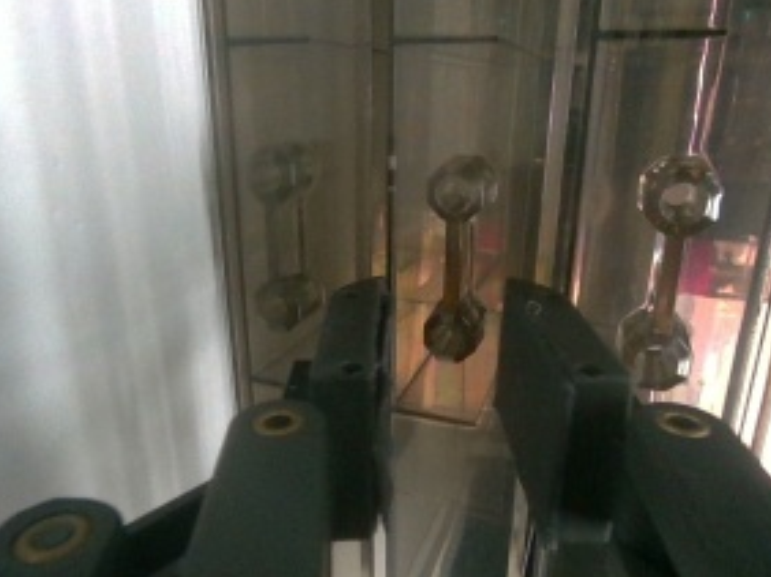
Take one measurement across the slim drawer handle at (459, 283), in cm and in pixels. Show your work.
Actual size ≈ 3.4 cm
Endpoints: (458, 362), (462, 157)
Size in pixels = √((462 - 458)² + (362 - 157)²) = 205 px
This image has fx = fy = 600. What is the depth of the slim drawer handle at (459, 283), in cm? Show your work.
Distance = focal length · actual size / size in pixels = 600 · 3.4 / 205 = 10.0 cm
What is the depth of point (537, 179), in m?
0.099
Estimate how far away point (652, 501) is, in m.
0.060
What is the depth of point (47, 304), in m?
0.088
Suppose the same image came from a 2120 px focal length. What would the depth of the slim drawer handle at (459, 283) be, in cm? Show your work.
Distance = focal length · actual size / size in pixels = 2120 · 3.4 / 205 = 35.2 cm
